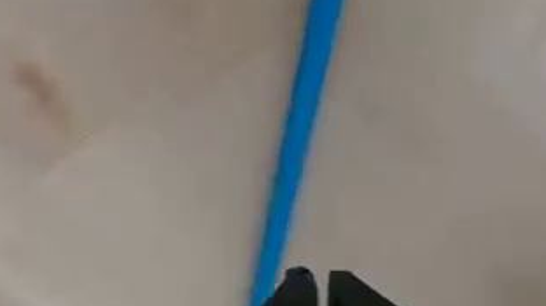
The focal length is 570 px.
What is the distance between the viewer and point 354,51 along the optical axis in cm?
15.7

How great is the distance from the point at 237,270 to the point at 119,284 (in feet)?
0.14

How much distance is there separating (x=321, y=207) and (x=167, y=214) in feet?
0.16

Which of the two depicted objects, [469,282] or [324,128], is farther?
[469,282]

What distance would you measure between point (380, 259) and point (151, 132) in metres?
0.09

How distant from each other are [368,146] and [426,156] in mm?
18

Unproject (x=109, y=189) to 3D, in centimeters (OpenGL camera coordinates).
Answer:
(-5.2, -1.2, -18.0)

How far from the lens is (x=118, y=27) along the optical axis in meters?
0.16

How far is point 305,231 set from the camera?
0.18 metres

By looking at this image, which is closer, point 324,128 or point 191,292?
point 324,128

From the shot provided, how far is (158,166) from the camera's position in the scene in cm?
17.5

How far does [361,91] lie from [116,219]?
8.9 centimetres

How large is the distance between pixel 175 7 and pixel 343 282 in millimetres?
92

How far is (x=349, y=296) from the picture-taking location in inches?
3.57

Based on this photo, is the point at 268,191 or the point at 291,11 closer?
the point at 291,11

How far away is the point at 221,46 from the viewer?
0.16 m

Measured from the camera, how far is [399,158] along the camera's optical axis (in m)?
0.17

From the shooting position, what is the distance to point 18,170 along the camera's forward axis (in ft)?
0.58

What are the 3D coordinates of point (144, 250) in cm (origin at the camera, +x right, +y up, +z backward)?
(-4.4, -3.3, -18.9)

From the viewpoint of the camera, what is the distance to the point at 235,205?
0.590ft

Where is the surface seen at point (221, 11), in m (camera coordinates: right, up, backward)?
(-0.014, 0.038, -0.155)
